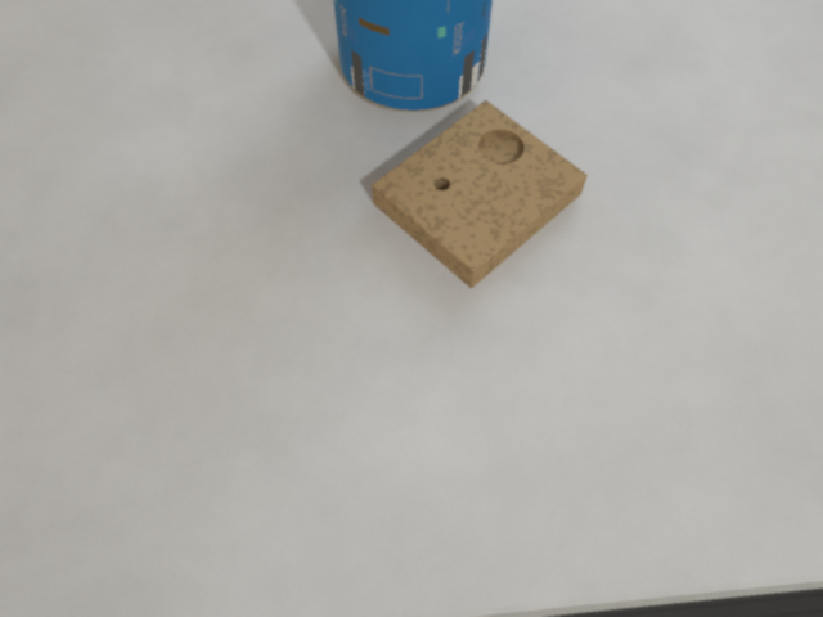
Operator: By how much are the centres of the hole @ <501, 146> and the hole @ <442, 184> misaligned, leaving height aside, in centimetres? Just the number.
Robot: 3.4
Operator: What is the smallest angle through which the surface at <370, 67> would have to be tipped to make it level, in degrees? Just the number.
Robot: 90
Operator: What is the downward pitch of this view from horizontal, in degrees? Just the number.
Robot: 62
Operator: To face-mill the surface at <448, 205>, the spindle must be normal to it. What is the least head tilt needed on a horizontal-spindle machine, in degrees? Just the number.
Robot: 90
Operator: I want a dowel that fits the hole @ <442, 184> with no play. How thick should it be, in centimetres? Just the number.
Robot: 0.7
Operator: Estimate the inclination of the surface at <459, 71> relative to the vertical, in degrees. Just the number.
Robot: 0
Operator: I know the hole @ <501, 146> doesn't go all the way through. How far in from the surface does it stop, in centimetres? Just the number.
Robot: 0.4
